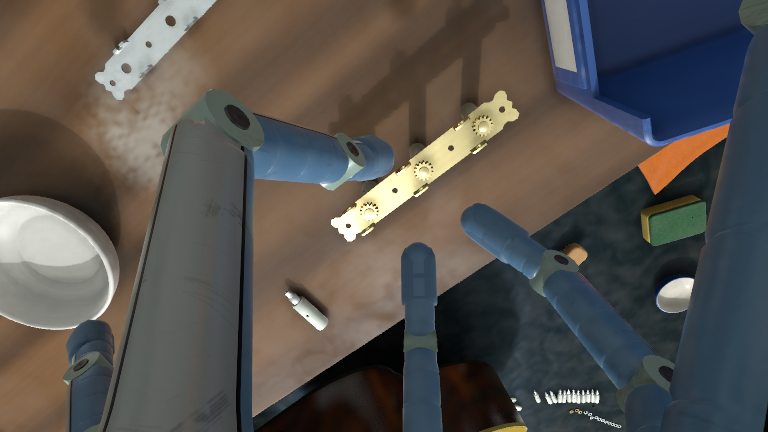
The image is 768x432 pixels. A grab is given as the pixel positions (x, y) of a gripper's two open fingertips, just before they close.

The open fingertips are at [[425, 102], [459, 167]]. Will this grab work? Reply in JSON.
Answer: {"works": true}

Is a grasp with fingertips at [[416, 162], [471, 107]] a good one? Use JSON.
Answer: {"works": false, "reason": "too_narrow"}

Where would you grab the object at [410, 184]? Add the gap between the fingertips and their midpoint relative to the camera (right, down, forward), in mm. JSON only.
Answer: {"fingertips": [[393, 129], [436, 183]], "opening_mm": 39, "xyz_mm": [17, -32, 233]}

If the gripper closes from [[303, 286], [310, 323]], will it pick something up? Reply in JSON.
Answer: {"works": false, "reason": "slips"}

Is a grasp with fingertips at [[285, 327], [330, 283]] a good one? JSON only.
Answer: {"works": true}

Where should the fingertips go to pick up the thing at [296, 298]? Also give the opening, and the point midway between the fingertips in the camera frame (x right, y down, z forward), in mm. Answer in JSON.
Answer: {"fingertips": [[290, 317], [323, 292]], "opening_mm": 31, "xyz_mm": [-51, 59, 283]}

